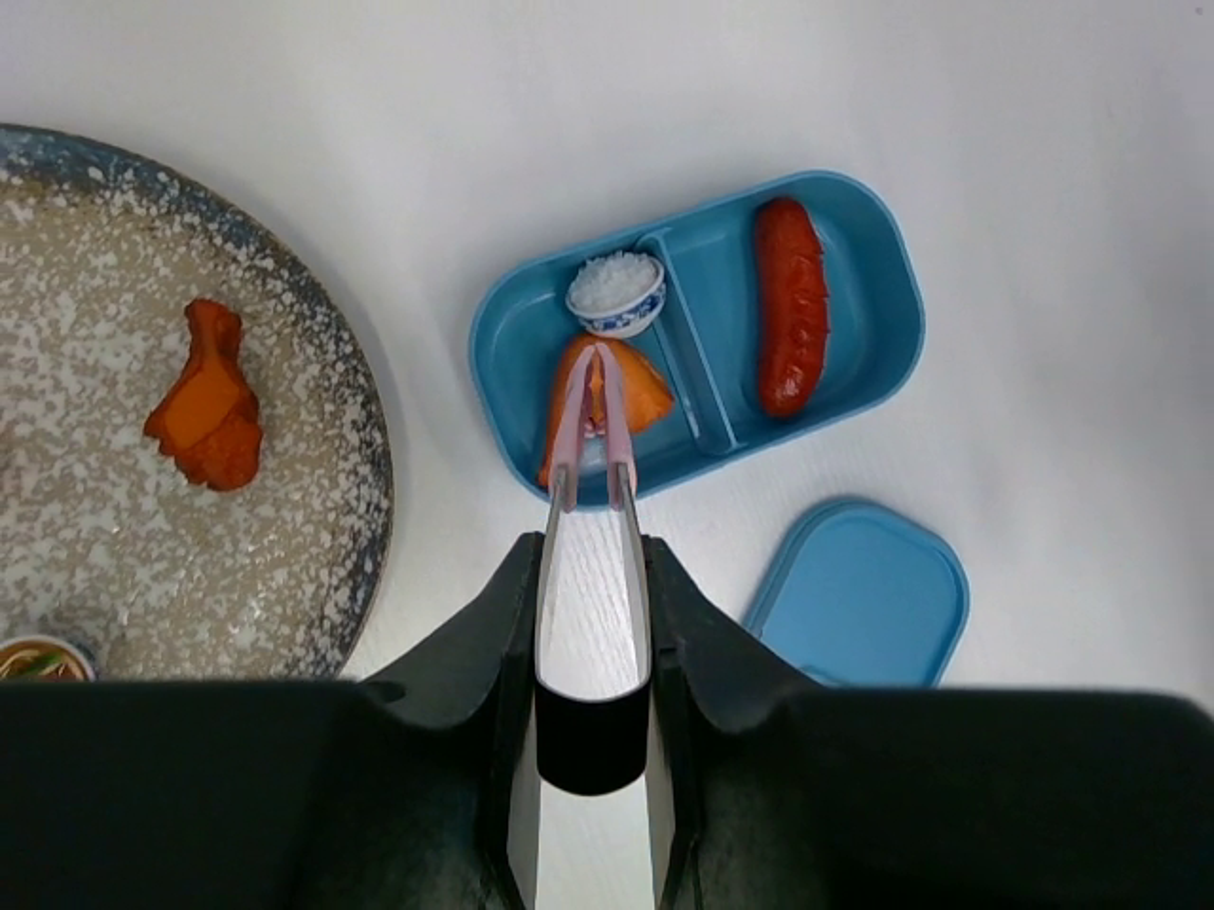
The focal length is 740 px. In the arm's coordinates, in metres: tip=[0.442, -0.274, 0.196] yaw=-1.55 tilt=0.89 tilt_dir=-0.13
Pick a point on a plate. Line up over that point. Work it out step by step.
Plate: at (171, 577)
Where the gripper would land: (527, 510)
Gap right in the picture ≈ -0.144 m
Gap up in the picture ≈ -0.028 m
Picture right, in the arm's axes = (cos(yaw), sin(yaw)) = (cos(-1.55), sin(-1.55)) = (0.021, -1.000)
Picture up, in the arm's axes = (-sin(yaw), cos(yaw)) = (1.000, 0.021)
Move = gap right × picture right + gap up × picture up = -0.144 × (0.021, -1.000) + (-0.028) × (1.000, 0.021) = (-0.031, 0.143) m
Target = tip + move = (0.442, -0.274) + (-0.031, 0.143) = (0.411, -0.131) m
Distance to move = √((-0.031)² + 0.143²) = 0.146 m
Lined up before moving (within 0.02 m)? 0.146 ≥ 0.02, so no
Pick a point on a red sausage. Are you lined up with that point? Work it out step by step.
Red sausage: at (786, 241)
Where the gripper would land: (527, 510)
Gap right in the picture ≈ 0.105 m
Gap up in the picture ≈ 0.117 m
Picture right, in the arm's axes = (cos(yaw), sin(yaw)) = (cos(-1.55), sin(-1.55)) = (0.021, -1.000)
Picture up, in the arm's axes = (-sin(yaw), cos(yaw)) = (1.000, 0.021)
Move = gap right × picture right + gap up × picture up = 0.105 × (0.021, -1.000) + 0.117 × (1.000, 0.021) = (0.119, -0.103) m
Target = tip + move = (0.442, -0.274) + (0.119, -0.103) = (0.561, -0.377) m
Distance to move = √(0.119² + (-0.103)²) = 0.157 m
Lined up (within 0.02 m)? 0.157 ≥ 0.02, so no
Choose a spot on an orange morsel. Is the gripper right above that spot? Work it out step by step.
Orange morsel: at (203, 425)
Where the gripper would land: (527, 510)
Gap right in the picture ≈ -0.123 m
Gap up in the picture ≈ 0.032 m
Picture right, in the arm's axes = (cos(yaw), sin(yaw)) = (cos(-1.55), sin(-1.55)) = (0.021, -1.000)
Picture up, in the arm's axes = (-sin(yaw), cos(yaw)) = (1.000, 0.021)
Move = gap right × picture right + gap up × picture up = -0.123 × (0.021, -1.000) + 0.032 × (1.000, 0.021) = (0.029, 0.124) m
Target = tip + move = (0.442, -0.274) + (0.029, 0.124) = (0.471, -0.150) m
Distance to move = √(0.029² + 0.124²) = 0.127 m
Lined up (within 0.02 m)? 0.127 ≥ 0.02, so no
